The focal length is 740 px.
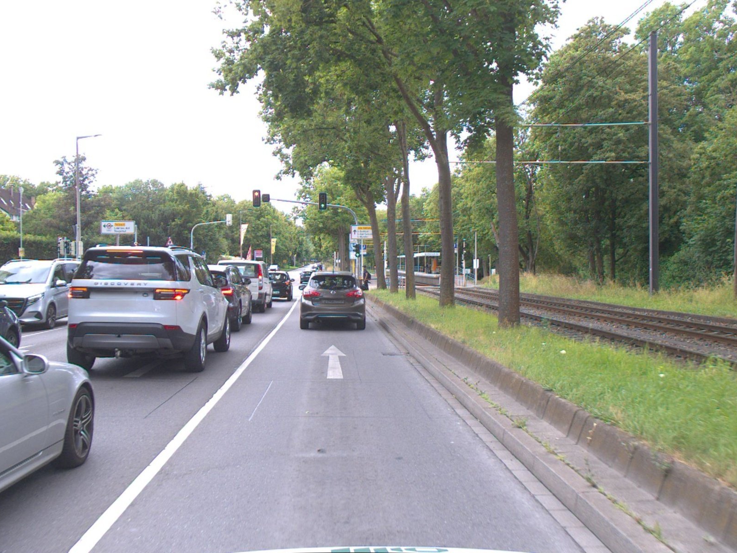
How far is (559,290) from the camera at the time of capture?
1680 inches

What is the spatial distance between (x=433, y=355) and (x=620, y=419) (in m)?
6.84

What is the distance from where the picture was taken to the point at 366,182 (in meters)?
38.3

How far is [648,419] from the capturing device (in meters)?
5.25

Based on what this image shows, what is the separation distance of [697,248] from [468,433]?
31.5 m

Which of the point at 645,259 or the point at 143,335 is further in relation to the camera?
the point at 645,259

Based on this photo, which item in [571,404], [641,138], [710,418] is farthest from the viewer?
[641,138]

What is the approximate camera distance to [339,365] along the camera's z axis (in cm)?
1228

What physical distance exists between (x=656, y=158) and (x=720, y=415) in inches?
1376

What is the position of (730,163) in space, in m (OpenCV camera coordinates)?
(14.23, -4.24, 29.54)

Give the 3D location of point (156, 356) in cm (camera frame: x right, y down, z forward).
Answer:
(-318, 115, 1109)

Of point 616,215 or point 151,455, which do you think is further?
point 616,215

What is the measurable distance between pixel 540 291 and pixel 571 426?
39081 mm

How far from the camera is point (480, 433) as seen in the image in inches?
281

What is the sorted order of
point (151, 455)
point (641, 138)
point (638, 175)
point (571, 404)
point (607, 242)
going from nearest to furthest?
point (151, 455) < point (571, 404) < point (641, 138) < point (638, 175) < point (607, 242)

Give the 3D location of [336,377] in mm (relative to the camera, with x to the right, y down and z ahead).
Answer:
(-476, 1398, 10805)

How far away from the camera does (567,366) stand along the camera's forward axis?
788 centimetres

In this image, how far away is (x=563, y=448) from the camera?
585 centimetres

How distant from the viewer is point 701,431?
15.7 ft

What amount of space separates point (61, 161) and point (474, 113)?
72329 millimetres

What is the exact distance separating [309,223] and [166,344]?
64.2 m

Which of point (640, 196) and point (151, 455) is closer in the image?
point (151, 455)

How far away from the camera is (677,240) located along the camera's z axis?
37445 millimetres
